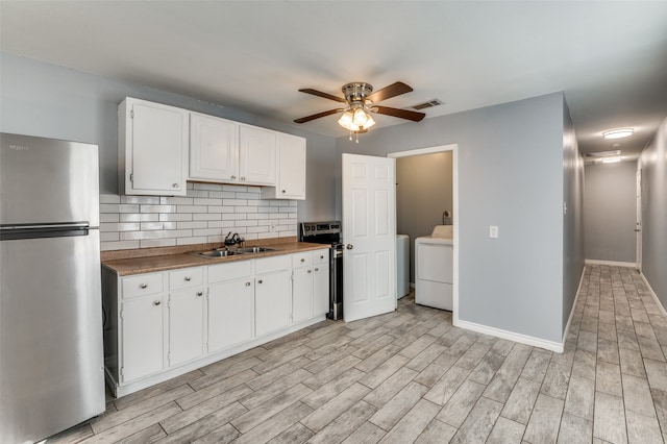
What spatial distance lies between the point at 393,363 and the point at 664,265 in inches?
156

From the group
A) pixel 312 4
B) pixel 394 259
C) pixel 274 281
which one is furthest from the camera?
pixel 394 259

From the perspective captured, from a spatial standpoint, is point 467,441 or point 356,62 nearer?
point 467,441

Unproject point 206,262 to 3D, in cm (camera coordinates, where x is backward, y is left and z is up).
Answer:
(-266, 109, -34)

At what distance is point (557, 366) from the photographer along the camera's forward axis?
273cm

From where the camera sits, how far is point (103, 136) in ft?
8.80

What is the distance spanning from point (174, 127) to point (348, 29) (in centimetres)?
175

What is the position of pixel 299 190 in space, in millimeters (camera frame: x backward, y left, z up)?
(-3873, 422, 396)

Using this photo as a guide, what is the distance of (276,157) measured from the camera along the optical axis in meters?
3.58

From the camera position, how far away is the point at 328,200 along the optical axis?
480 centimetres

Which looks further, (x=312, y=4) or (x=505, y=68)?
(x=505, y=68)

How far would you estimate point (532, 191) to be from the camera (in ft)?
10.3

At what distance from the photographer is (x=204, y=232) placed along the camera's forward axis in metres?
3.31

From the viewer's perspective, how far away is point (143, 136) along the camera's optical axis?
8.56 feet

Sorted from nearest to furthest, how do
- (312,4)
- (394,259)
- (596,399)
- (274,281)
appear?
(312,4) < (596,399) < (274,281) < (394,259)

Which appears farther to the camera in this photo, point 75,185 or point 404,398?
point 404,398

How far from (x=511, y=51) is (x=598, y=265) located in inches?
301

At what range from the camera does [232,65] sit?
248 cm

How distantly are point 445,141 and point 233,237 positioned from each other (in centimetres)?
272

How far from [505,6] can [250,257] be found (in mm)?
2657

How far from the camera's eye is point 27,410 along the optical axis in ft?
5.71

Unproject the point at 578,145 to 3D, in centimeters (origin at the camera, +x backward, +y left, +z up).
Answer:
(-547, -432, 135)

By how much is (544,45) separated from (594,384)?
8.51 feet
